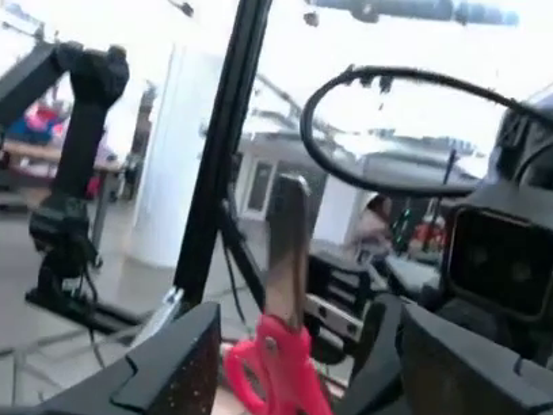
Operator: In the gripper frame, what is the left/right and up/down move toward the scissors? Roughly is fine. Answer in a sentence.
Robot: Pointing the fingers straight at the scissors calls for a shift of 1 cm to the left and 3 cm down.
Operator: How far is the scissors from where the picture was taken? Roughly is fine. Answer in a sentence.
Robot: Looking through the camera, the scissors are about 14 cm away.
